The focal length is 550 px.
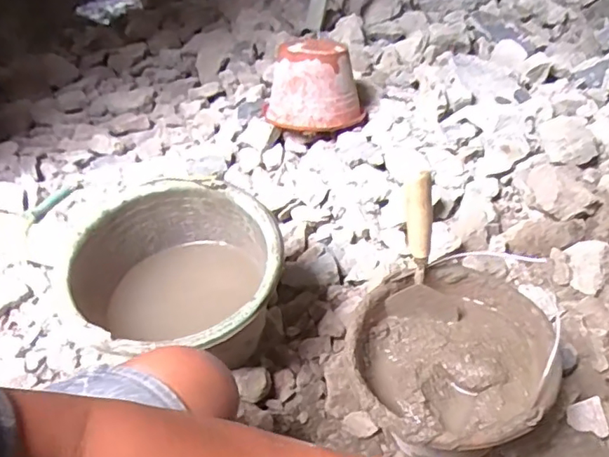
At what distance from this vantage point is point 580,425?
68.4cm

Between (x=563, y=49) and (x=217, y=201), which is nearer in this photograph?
(x=217, y=201)

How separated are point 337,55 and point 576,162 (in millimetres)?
588

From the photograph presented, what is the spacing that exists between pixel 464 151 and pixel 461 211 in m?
0.222

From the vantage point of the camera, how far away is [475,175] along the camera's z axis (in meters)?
1.171

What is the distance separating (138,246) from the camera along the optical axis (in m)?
0.885

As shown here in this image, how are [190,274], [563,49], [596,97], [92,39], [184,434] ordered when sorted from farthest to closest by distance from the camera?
1. [92,39]
2. [563,49]
3. [596,97]
4. [190,274]
5. [184,434]

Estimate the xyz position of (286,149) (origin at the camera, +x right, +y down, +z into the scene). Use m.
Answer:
(-0.039, -0.188, 1.338)

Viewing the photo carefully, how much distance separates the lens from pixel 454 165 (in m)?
1.200

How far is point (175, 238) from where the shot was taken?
0.893 meters

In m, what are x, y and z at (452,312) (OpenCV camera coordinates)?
(0.190, 0.107, 0.689)

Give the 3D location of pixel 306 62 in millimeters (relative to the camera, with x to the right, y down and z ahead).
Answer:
(9, -376, 1276)

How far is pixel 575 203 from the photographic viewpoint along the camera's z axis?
3.243ft

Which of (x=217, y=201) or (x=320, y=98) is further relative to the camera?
(x=320, y=98)

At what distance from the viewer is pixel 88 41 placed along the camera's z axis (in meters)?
2.385

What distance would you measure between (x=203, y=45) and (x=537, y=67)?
110.3 centimetres

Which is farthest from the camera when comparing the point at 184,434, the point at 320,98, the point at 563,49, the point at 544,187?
the point at 563,49

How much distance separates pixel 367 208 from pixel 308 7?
1.119 meters

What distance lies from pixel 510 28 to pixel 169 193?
1.629 metres

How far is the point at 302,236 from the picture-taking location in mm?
1037

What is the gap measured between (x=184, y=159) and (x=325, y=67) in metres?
0.384

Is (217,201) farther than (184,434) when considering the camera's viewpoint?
Yes

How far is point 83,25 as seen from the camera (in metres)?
2.495
